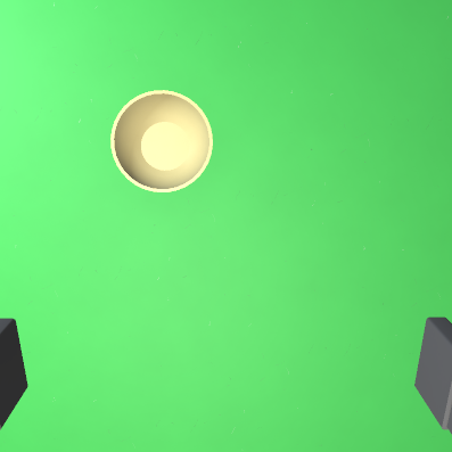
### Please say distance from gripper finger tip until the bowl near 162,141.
Around 12.4 inches, I'd say.

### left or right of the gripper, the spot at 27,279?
My answer: left.

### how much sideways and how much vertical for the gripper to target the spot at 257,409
Approximately 1.5 inches right and 9.8 inches down.

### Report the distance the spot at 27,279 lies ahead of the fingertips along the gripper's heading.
10.7 inches or so.

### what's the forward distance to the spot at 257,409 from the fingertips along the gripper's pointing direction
About 9.5 inches along the axis.

